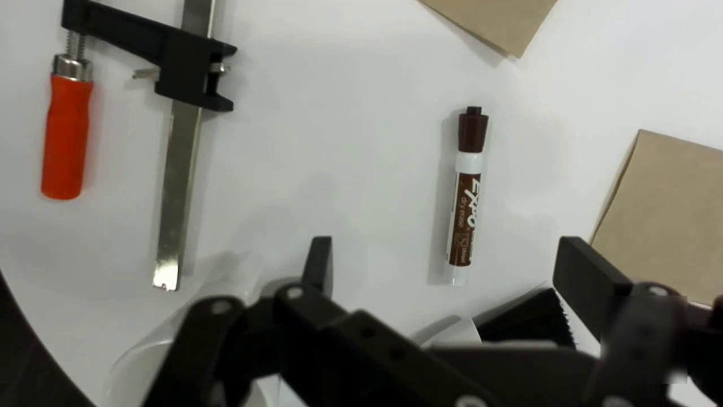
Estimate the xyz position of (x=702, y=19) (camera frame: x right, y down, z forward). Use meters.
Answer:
(0.210, -0.116, 0.259)

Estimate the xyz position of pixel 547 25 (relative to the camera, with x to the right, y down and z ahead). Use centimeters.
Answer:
(11.3, -11.2, 25.8)

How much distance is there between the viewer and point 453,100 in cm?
26.9

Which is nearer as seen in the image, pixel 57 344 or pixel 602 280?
pixel 602 280

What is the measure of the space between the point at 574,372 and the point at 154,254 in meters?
0.28

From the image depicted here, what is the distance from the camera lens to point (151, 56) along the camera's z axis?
9.58 inches

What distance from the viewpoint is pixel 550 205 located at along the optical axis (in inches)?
11.46

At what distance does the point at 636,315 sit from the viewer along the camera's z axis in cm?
9.8

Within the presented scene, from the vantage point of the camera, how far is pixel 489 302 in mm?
311

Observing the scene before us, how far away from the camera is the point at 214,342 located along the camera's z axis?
0.09 meters

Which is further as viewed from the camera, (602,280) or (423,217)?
(423,217)

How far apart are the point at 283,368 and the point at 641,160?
0.918 feet

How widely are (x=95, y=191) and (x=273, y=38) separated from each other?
0.16 metres

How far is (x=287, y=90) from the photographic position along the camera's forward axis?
26.5 cm

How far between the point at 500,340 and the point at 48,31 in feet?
1.18

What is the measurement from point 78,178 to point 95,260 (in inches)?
2.51

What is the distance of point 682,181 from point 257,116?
292 mm

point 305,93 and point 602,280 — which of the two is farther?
point 305,93

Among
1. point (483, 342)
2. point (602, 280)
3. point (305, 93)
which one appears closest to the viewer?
point (602, 280)

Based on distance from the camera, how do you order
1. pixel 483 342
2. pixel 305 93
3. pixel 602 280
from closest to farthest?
1. pixel 602 280
2. pixel 305 93
3. pixel 483 342

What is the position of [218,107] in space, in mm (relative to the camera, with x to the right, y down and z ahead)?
(-89, -59, 251)

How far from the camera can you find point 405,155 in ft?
0.91

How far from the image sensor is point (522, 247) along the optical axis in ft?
0.98
